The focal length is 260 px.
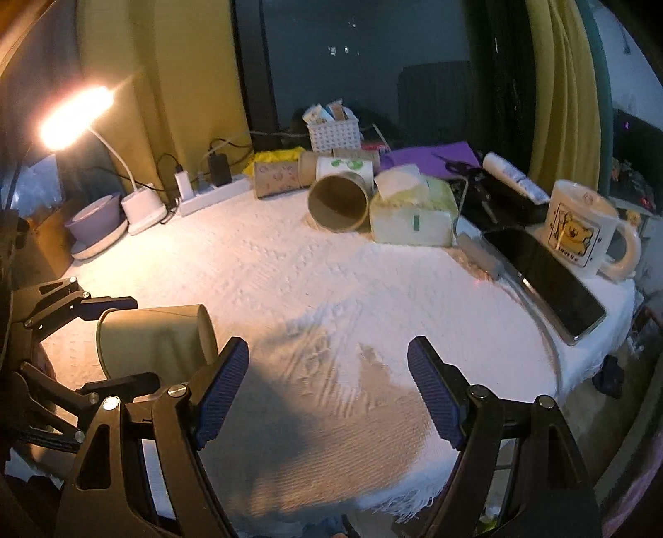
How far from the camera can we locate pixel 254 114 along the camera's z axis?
0.49 meters

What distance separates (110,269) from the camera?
325 mm

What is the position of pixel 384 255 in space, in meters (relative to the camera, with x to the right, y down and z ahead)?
(0.059, -0.016, 0.261)

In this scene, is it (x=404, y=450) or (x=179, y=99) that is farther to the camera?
(x=179, y=99)

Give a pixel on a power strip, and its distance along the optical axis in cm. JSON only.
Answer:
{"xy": [207, 197], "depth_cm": 46.9}

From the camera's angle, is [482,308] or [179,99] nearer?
[482,308]

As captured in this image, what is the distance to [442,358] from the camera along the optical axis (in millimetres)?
159

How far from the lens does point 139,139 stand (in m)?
0.38

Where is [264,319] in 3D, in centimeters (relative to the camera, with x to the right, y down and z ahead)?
(-5.6, 4.2, 21.4)

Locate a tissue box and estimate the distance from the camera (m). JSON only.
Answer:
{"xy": [414, 215], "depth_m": 0.245}

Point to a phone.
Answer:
(551,282)

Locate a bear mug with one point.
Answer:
[580,228]

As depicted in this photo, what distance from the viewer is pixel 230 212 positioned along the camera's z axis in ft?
1.39

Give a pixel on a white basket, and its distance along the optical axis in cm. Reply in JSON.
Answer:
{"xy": [334, 133], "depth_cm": 43.6}

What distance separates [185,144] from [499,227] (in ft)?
1.95

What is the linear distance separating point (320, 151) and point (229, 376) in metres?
0.46

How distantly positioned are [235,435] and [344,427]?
7.1 centimetres

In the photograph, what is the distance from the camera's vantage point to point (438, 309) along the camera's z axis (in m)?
0.19

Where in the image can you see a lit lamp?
[75,118]

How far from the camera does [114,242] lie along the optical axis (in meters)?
0.41

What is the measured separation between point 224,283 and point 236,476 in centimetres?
19.7

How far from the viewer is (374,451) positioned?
4.65 inches
